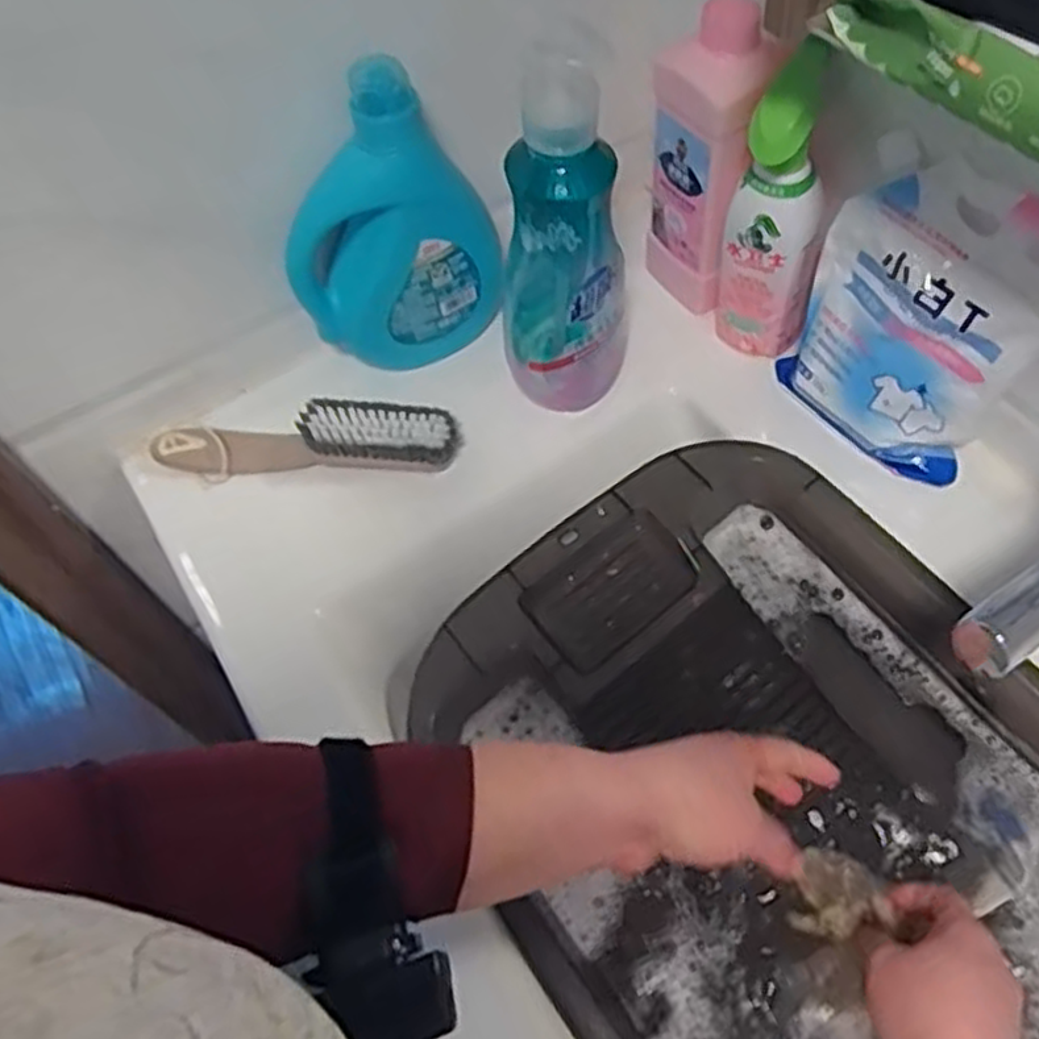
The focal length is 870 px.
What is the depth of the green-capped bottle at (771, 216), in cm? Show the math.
Opposite edges: (806, 37), (767, 358)
True size parallel to the image plane ≈ 23.2 cm
Size in the image = √((806 - 767)² + (358 - 37)²) = 323 px
Depth = focal length · true size / size in the image = 870 · 23.2 / 323 = 62.5 cm
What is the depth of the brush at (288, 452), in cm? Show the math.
Opposite edges: (148, 446), (460, 432)
True size parallel to the image plane ≈ 22.4 cm
Size in the image = √((460 - 148)² + (446 - 432)²) = 312 px
Depth = focal length · true size / size in the image = 870 · 22.4 / 312 = 62.5 cm
